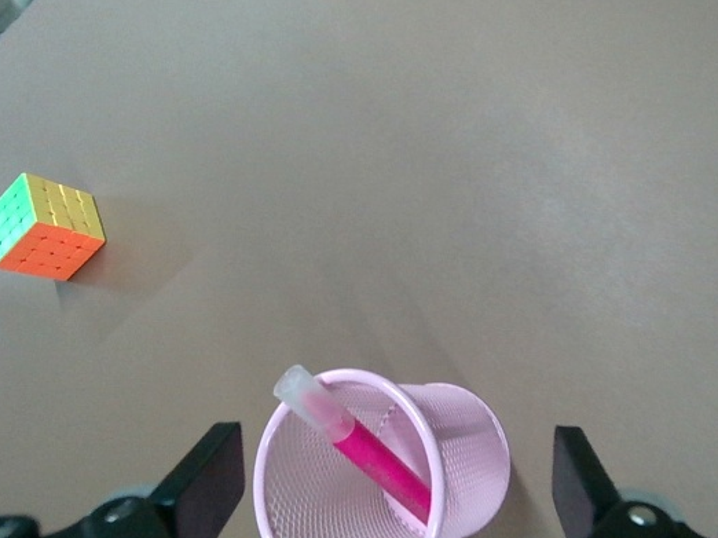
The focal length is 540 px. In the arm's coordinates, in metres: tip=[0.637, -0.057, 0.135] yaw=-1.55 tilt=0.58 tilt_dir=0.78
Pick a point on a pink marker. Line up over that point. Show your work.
Pink marker: at (310, 401)
Going straight down, the gripper lands at: (519, 445)
Offset right in the picture ≈ -0.056 m
Offset up in the picture ≈ 0.020 m
Picture right, in the arm's axes = (cos(yaw), sin(yaw)) = (cos(-1.55), sin(-1.55)) = (0.021, -1.000)
Picture up, in the arm's axes = (-sin(yaw), cos(yaw)) = (1.000, 0.021)
Move = offset right * picture right + offset up * picture up = -0.056 * (0.021, -1.000) + 0.020 * (1.000, 0.021) = (0.019, 0.056) m
Goal = tip + move = (0.637, -0.057) + (0.019, 0.056) = (0.656, -0.001) m
Length of the move = sqrt(0.019^2 + 0.056^2) = 0.059 m
Lined up to begin with (within 0.02 m)? 0.059 >= 0.02, so no
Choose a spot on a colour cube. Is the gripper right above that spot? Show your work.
Colour cube: at (44, 223)
Going straight down, the gripper lands at: (519, 445)
Offset right in the picture ≈ -0.361 m
Offset up in the picture ≈ 0.172 m
Picture right, in the arm's axes = (cos(yaw), sin(yaw)) = (cos(-1.55), sin(-1.55)) = (0.021, -1.000)
Picture up, in the arm's axes = (-sin(yaw), cos(yaw)) = (1.000, 0.021)
Move = offset right * picture right + offset up * picture up = -0.361 * (0.021, -1.000) + 0.172 * (1.000, 0.021) = (0.164, 0.365) m
Goal = tip + move = (0.637, -0.057) + (0.164, 0.365) = (0.801, 0.308) m
Length of the move = sqrt(0.164^2 + 0.365^2) = 0.400 m
Lined up (within 0.02 m)? 0.400 >= 0.02, so no
